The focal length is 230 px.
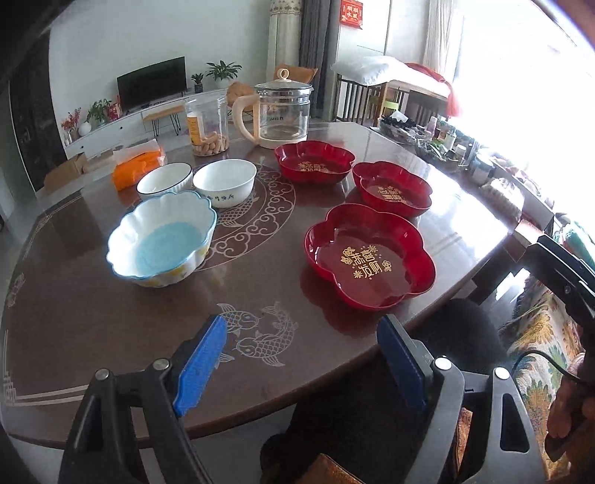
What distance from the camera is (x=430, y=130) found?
910mm

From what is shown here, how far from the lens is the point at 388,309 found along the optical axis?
0.871 feet

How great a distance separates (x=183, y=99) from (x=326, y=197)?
2.61 meters

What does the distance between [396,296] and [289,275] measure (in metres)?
0.14

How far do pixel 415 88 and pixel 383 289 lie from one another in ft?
7.72

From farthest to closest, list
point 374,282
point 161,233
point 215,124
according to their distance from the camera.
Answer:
1. point 215,124
2. point 161,233
3. point 374,282

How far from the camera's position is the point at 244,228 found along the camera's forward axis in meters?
0.34

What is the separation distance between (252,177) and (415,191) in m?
0.33

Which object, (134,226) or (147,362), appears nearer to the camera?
(147,362)

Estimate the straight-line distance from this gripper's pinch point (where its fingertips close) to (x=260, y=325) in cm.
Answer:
13.0

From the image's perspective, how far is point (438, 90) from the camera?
63.62 inches

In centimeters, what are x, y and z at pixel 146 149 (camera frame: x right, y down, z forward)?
(-36.3, -25.1, 40.6)

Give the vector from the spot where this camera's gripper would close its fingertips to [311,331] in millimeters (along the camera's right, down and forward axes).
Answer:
(12, 49, 113)

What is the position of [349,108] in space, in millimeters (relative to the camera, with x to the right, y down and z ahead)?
(511, -1572, 2038)

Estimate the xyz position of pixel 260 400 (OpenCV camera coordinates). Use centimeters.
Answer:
(-4.0, 14.1, 19.0)

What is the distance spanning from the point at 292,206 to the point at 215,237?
141mm

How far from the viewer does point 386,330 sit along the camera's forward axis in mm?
99

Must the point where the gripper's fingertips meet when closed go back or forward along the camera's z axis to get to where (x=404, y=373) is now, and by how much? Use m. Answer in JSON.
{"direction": "back", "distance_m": 0.055}

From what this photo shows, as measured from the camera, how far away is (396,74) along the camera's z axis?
136.2 cm

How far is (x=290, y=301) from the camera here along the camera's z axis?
10.52 inches

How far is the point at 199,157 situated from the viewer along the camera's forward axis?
514 millimetres

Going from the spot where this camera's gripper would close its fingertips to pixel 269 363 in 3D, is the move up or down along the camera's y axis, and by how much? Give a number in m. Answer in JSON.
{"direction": "down", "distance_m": 0.076}

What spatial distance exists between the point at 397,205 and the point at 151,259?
0.40 m

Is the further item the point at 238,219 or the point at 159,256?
the point at 238,219

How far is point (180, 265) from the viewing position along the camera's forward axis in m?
0.23

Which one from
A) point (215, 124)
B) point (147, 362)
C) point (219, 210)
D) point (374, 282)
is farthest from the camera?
point (215, 124)
